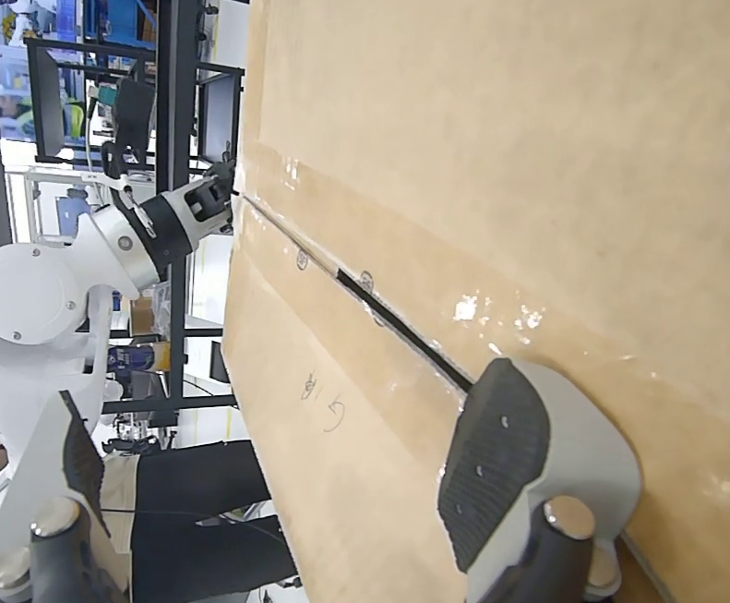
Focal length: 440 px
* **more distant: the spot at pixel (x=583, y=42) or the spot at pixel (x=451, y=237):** The spot at pixel (x=451, y=237)
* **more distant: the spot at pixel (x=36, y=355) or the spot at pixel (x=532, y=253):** The spot at pixel (x=36, y=355)
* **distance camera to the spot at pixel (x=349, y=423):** 17 cm
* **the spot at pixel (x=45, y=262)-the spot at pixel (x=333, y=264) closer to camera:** The spot at pixel (x=333, y=264)
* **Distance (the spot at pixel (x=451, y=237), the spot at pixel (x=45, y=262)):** 32 cm
